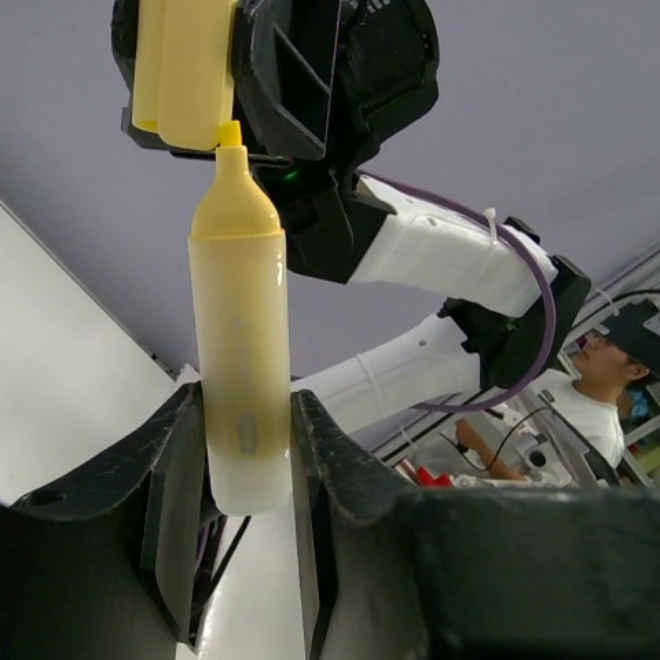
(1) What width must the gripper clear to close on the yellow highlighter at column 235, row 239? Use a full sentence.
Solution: A gripper closing on the yellow highlighter at column 235, row 239 needs an opening of about 2.4 cm.
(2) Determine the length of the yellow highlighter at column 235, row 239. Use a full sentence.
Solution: The maximum extent of the yellow highlighter at column 235, row 239 is roughly 10.5 cm.
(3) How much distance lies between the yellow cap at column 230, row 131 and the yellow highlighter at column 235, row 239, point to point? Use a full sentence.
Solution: From the yellow cap at column 230, row 131 to the yellow highlighter at column 235, row 239 it is 2.5 cm.
